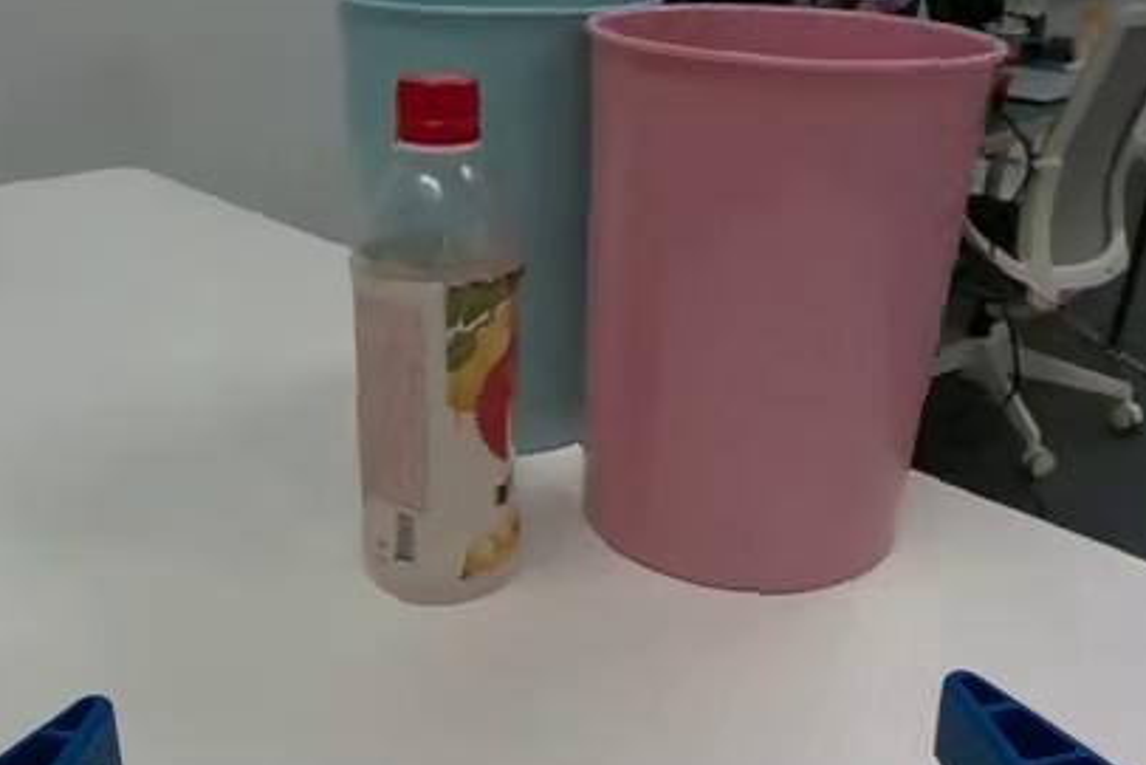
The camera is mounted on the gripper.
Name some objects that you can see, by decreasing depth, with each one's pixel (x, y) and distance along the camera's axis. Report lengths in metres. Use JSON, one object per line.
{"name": "plastic bottle", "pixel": [436, 272], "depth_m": 0.400}
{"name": "pink trash bin", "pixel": [780, 193], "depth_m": 0.395}

